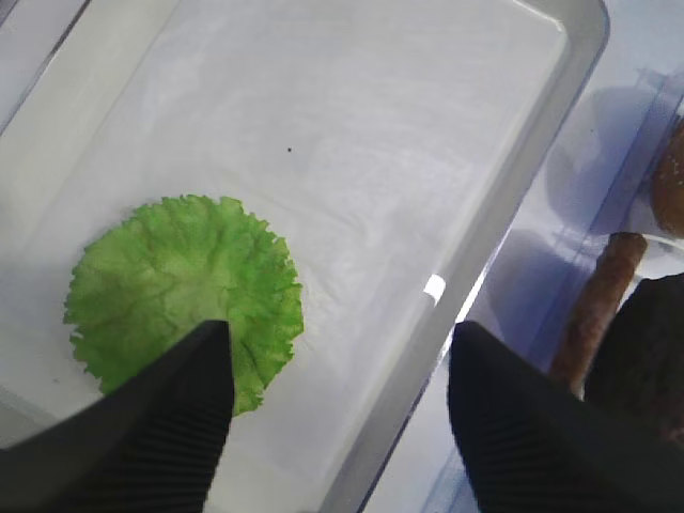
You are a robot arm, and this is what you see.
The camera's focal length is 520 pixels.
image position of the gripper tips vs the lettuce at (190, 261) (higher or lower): lower
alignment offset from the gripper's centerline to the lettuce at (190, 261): left 7.8 cm, then down 4.1 cm
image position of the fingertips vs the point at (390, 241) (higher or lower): lower
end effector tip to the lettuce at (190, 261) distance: 16.7 cm
